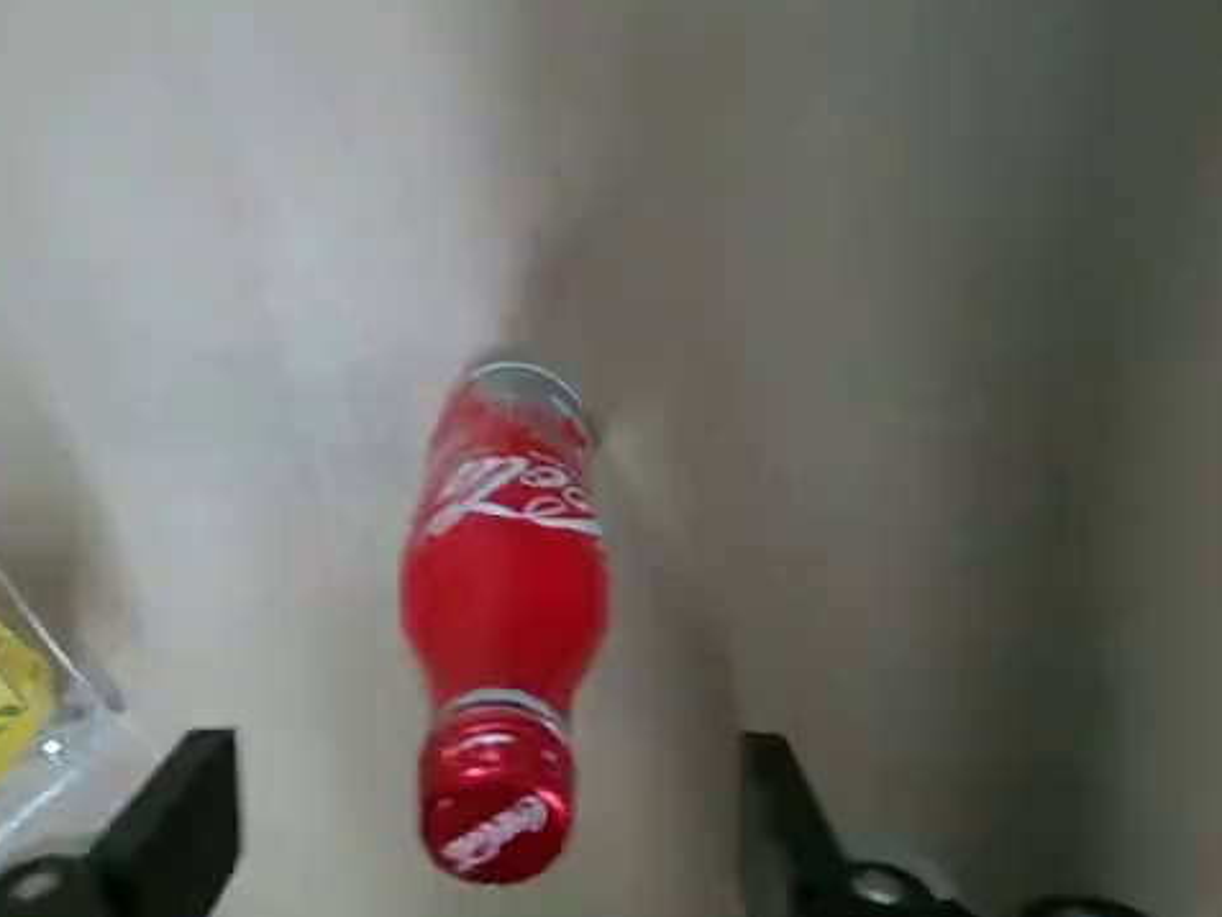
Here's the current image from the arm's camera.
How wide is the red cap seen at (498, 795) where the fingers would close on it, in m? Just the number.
0.027
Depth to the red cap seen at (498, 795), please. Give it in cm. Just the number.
17.4
